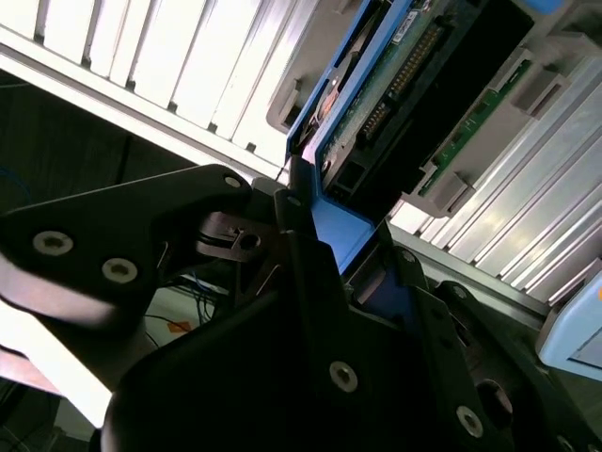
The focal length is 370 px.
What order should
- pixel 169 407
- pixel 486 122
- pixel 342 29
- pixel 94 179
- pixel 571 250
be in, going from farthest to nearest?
1. pixel 94 179
2. pixel 571 250
3. pixel 486 122
4. pixel 342 29
5. pixel 169 407

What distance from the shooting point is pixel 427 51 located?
4.17 inches

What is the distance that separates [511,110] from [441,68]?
272 mm

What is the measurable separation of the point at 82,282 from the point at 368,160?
90 millimetres

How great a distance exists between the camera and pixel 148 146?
1213 mm

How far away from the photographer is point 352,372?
0.067 meters

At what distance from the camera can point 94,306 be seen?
63 millimetres

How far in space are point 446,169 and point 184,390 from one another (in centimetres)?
31.8

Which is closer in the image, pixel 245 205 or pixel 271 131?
pixel 245 205

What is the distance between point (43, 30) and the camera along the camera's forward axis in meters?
0.312

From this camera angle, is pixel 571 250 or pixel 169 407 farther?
pixel 571 250

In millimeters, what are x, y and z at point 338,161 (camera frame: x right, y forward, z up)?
(13, 130, 22)

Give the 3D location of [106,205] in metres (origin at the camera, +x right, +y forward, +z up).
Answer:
(-0.042, 0.080, 0.004)

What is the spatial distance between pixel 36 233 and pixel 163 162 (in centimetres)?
125.9

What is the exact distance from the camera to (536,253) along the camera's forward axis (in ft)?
1.348

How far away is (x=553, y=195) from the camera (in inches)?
14.78

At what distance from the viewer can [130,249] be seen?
2.86 inches

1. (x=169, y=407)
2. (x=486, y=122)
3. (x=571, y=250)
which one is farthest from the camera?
(x=571, y=250)

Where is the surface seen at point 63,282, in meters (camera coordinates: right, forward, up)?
(-0.039, 0.061, -0.010)

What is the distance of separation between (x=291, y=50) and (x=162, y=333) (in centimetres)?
137.0

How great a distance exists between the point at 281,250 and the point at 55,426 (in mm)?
2193

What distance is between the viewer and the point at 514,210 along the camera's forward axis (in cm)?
38.5
